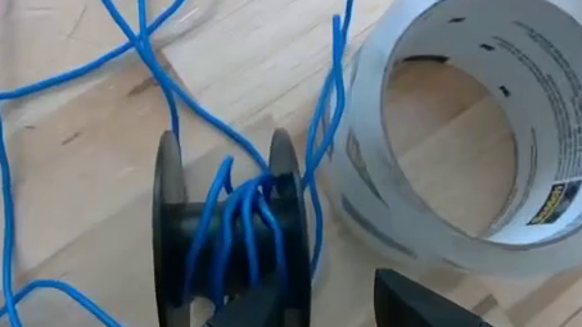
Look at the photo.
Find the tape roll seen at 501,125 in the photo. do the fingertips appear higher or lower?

lower

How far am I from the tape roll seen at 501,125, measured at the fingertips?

11.8 centimeters

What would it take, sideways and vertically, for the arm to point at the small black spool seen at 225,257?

left by 2.6 centimeters / up by 0.7 centimeters

